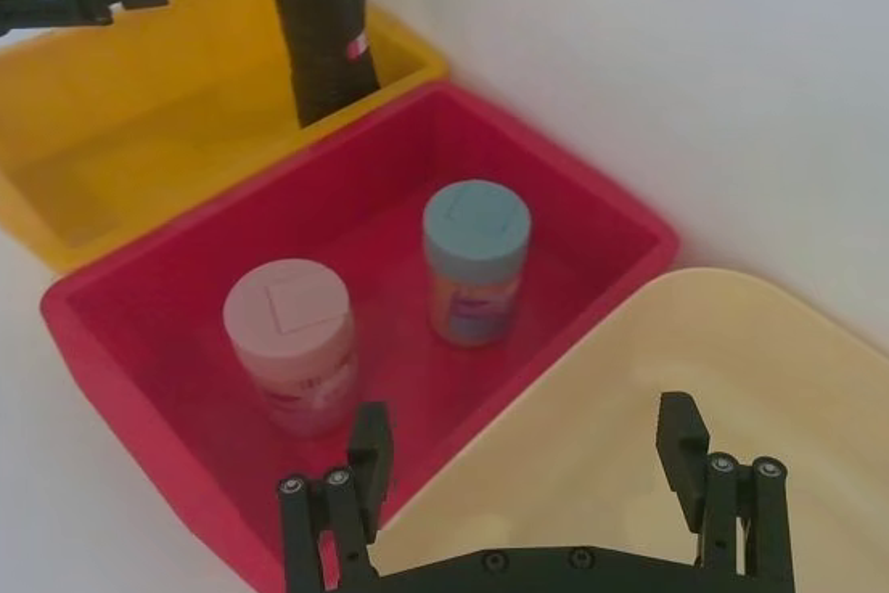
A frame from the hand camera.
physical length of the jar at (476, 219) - 86 millimetres
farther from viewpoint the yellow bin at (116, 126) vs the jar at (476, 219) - The yellow bin
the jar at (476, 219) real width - 43 millimetres
